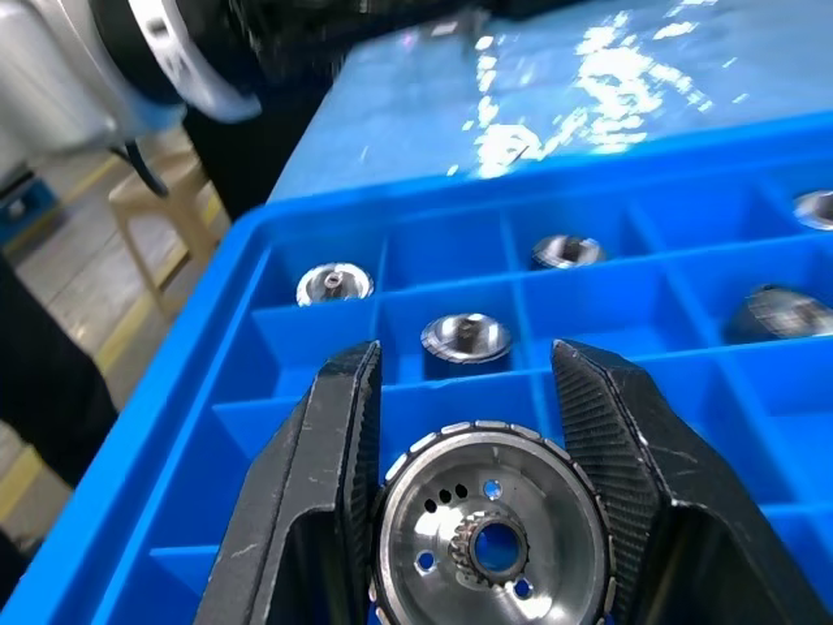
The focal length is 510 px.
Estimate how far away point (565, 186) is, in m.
0.205
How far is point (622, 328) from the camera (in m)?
0.192
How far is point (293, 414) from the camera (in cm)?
7.3
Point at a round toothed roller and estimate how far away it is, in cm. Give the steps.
Position in the image: (487, 542)
Endpoints: (375, 523), (605, 523)
Span in pixels = 605 - 375 = 230 px
Actual span ~ 3.3 cm
Depth = focal length * actual span / span in pixels = 510 * 3.3 / 230 = 7.3 cm
